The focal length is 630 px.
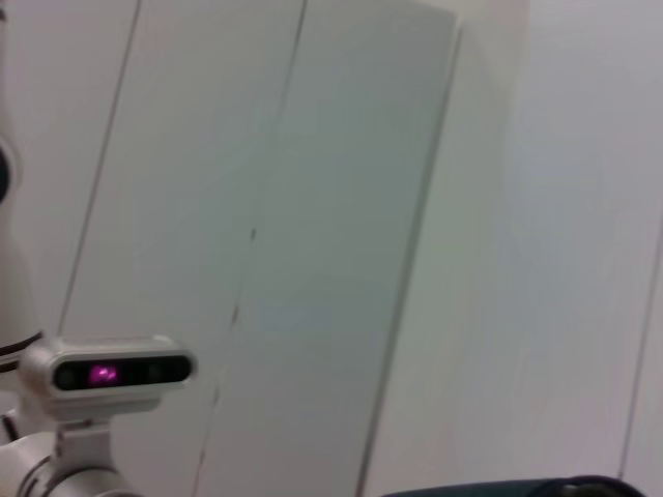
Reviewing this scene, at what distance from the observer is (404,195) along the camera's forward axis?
1.506 metres

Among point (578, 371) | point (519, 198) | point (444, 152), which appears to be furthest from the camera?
point (444, 152)

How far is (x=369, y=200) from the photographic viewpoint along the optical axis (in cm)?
149.6

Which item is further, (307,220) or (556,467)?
(307,220)

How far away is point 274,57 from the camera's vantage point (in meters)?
1.464

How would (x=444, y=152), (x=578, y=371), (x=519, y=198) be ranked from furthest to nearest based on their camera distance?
(x=444, y=152) > (x=519, y=198) > (x=578, y=371)

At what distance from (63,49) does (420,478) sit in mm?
1178

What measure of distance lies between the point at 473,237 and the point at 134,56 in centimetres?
86.5

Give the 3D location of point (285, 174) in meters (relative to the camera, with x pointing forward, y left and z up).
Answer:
(1.472, 0.125, 0.180)

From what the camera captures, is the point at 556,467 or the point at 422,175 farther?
the point at 422,175

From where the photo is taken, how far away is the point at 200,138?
144.7 cm

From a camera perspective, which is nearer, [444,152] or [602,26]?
[602,26]

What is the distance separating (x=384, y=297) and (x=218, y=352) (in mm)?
414

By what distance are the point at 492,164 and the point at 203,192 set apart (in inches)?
26.39

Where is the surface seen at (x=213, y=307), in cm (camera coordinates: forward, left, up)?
(146.2, 29.0, -13.1)

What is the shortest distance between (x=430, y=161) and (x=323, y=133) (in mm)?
259

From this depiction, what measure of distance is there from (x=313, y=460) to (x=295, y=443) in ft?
0.194

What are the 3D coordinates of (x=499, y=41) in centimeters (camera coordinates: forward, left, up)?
(120.2, -30.7, 39.8)

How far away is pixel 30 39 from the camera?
4.554ft

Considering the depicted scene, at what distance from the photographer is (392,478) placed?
130.5cm

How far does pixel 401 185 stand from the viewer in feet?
4.935

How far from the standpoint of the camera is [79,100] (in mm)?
1411

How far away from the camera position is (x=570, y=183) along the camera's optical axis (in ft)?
2.918
